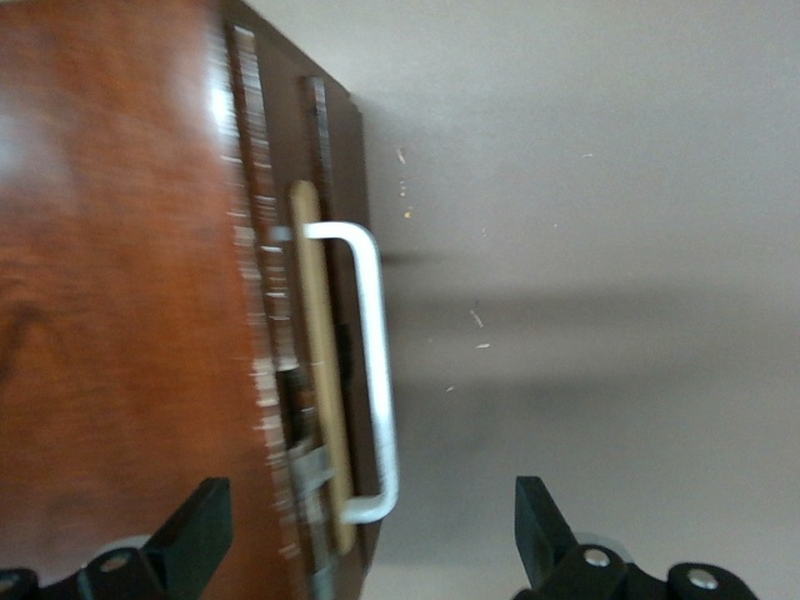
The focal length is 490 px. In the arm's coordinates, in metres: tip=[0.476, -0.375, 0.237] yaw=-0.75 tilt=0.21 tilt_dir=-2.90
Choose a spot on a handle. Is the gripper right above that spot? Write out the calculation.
Handle: pixel (376, 364)
Where the gripper would land: (425, 304)
Error right in the picture ≈ -0.013 m
Error up in the picture ≈ 0.011 m (measured parallel to the ground, though from here the point appears below the landing spot)
Picture right, in the arm's axes = (cos(yaw), sin(yaw)) = (cos(-0.75), sin(-0.75)) = (0.732, -0.682)
Picture up, in the arm's axes = (-sin(yaw), cos(yaw)) = (0.682, 0.732)
Move = error right * picture right + error up * picture up = -0.013 * (0.732, -0.682) + 0.011 * (0.682, 0.732) = (-0.002, 0.017) m
New position = tip + move = (0.476, -0.375) + (-0.002, 0.017) = (0.474, -0.358) m
Distance to move = sqrt((-0.002)^2 + 0.017^2) = 0.017 m
Lined up (within 0.02 m)? 0.017 < 0.02, so yes
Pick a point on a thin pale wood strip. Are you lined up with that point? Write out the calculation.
Thin pale wood strip: pixel (320, 374)
Where the gripper would land: (425, 304)
Error right in the picture ≈ -0.038 m
Error up in the picture ≈ 0.010 m (measured parallel to the ground, though from here the point appears below the landing spot)
Picture right, in the arm's axes = (cos(yaw), sin(yaw)) = (cos(-0.75), sin(-0.75)) = (0.732, -0.682)
Picture up, in the arm's axes = (-sin(yaw), cos(yaw)) = (0.682, 0.732)
Move = error right * picture right + error up * picture up = -0.038 * (0.732, -0.682) + 0.010 * (0.682, 0.732) = (-0.021, 0.033) m
New position = tip + move = (0.476, -0.375) + (-0.021, 0.033) = (0.455, -0.342) m
Distance to move = sqrt((-0.021)^2 + 0.033^2) = 0.039 m
Lined up (within 0.02 m)? 0.039 >= 0.02, so no
